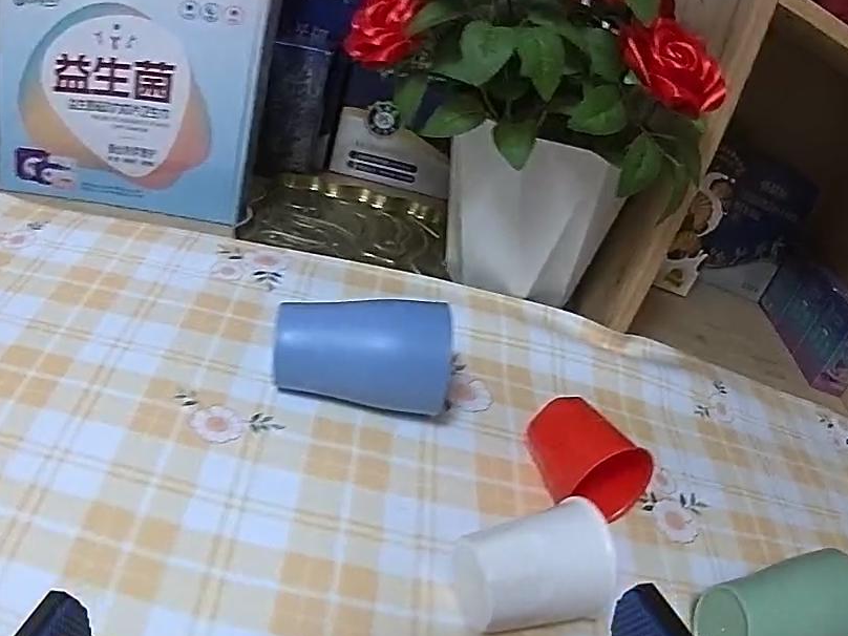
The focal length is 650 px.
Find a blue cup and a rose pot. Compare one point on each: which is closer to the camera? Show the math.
Blue cup: at (383, 356), depth ~ 37.7 cm
Rose pot: at (523, 232), depth ~ 50.0 cm
Depths: 37.7 < 50.0
Closer to the camera: blue cup
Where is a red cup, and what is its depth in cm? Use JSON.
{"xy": [581, 454], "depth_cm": 35.6}
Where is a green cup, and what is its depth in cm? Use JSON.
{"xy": [798, 611], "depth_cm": 28.8}
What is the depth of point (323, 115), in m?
0.677
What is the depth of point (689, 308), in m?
0.716
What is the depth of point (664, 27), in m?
0.333
